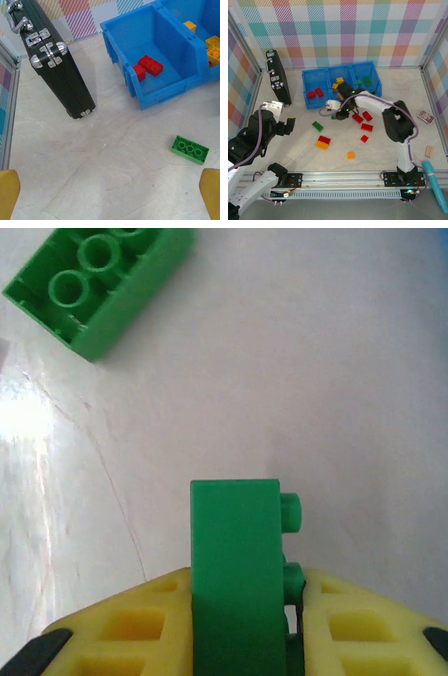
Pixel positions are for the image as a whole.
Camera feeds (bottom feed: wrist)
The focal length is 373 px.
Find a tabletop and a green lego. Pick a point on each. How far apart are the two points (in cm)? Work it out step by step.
Tabletop: at (321, 364), depth ≈ 14.6 cm
Green lego: at (236, 572), depth ≈ 7.5 cm
Difference in the image plane ≈ 6.7 cm
Depth difference = 14.6 - 7.5 = 7.1 cm
Straight-line distance = √(difference in the image plane² + depth difference²) = √(6.7² + 7.1²) = 9.8 cm
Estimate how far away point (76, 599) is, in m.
0.14
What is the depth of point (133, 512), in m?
0.14
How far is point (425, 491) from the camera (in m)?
0.14
